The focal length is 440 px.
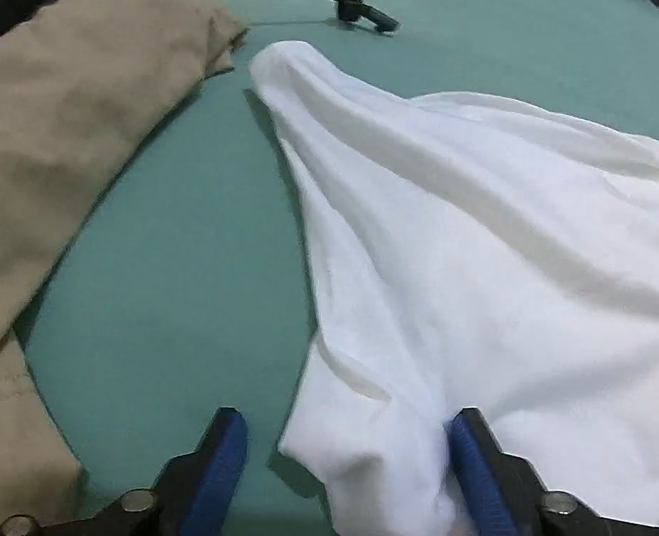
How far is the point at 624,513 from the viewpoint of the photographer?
9.5 cm

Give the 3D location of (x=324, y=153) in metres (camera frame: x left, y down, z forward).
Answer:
(0.002, -0.044, 0.165)

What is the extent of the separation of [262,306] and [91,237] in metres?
0.070

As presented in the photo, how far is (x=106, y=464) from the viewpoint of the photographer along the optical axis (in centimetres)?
9.9

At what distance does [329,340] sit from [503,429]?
5.6 centimetres

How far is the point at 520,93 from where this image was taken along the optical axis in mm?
237

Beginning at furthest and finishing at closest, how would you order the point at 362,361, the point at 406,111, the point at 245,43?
the point at 245,43, the point at 406,111, the point at 362,361

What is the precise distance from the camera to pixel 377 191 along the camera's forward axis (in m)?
0.155

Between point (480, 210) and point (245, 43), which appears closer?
point (480, 210)

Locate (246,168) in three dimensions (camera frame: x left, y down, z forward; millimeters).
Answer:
(33, -40, 169)

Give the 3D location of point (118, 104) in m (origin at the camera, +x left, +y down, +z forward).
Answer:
(0.083, -0.065, 0.150)

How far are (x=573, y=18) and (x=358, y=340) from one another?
1.609ft

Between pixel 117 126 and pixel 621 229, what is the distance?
0.208 m

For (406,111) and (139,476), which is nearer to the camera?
(139,476)

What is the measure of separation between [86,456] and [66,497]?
0.044 ft

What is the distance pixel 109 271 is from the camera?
135mm

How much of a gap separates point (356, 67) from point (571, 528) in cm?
23.2

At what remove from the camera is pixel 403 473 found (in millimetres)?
96

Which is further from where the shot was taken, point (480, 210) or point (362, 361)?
point (480, 210)

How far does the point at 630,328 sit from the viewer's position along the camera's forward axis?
0.129 meters

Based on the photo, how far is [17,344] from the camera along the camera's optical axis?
111 millimetres

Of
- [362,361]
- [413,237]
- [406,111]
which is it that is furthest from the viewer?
[406,111]

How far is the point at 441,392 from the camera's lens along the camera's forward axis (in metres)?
0.117
